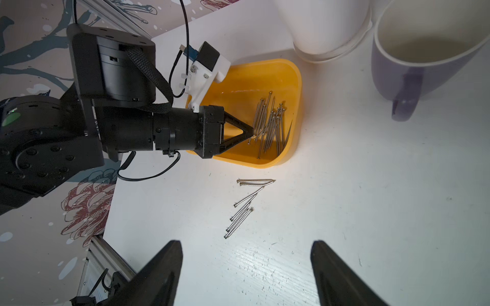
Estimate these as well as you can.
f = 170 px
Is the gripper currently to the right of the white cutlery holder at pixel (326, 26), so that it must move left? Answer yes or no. No
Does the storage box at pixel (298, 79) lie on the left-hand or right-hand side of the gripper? Right
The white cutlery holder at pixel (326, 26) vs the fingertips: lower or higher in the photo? Higher
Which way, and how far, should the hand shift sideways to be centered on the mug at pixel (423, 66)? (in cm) 15 cm right
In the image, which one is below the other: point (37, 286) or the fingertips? Point (37, 286)
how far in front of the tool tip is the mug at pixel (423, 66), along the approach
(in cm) 10 cm
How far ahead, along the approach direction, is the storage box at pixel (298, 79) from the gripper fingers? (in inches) 8 in
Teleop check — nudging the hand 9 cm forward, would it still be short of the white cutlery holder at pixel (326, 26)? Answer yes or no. Yes
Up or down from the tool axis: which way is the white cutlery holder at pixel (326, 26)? Up
